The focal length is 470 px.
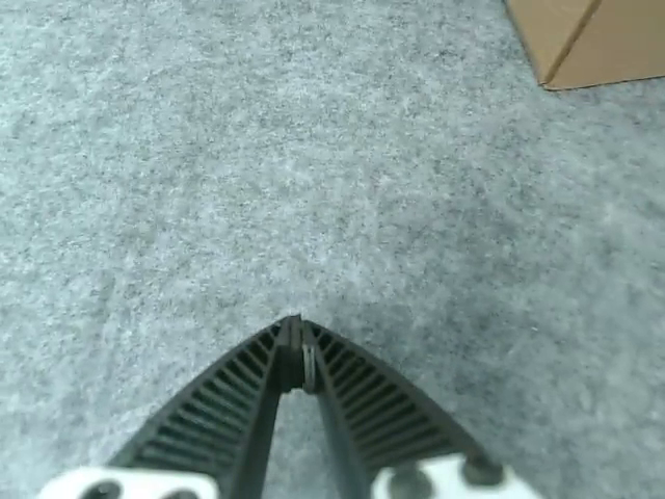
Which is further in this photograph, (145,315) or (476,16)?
(476,16)

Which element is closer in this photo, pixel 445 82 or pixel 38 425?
pixel 38 425

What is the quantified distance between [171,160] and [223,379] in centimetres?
11.6

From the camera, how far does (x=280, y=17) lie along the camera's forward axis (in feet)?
0.72

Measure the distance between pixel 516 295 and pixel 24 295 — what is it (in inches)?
6.95

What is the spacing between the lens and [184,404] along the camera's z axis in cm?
9.2

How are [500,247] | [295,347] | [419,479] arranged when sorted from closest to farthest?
[419,479]
[295,347]
[500,247]

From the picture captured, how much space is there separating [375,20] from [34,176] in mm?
163

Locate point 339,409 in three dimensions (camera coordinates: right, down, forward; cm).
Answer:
(0.2, 3.1, 9.1)

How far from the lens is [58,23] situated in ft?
0.71

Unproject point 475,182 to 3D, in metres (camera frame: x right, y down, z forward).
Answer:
(0.058, -0.027, 0.189)

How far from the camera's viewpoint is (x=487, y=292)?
0.563 feet

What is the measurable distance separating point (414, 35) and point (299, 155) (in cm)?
8.4

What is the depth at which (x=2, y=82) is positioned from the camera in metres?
0.20

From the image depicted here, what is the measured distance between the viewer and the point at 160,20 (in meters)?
0.22

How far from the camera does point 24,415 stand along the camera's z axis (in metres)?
0.15

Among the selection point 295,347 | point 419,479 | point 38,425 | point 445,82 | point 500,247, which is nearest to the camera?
point 419,479

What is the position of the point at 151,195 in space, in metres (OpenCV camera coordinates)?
(-0.070, -0.021, 0.183)

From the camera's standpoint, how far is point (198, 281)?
17.0 cm

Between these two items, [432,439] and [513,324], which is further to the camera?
[513,324]

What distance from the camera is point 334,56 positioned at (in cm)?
21.3

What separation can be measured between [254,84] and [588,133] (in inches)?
5.72

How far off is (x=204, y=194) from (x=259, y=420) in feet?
0.37
